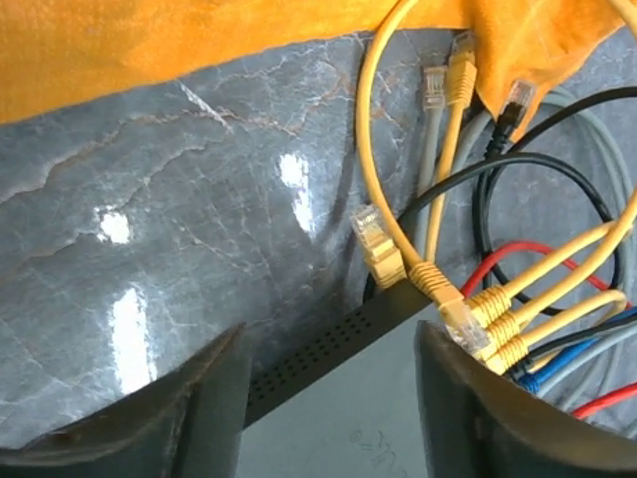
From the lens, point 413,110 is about 275 millimetres away.
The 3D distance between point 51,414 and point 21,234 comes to 61 millimetres.
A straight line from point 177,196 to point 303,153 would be 60 millimetres long.
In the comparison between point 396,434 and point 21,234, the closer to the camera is point 21,234.
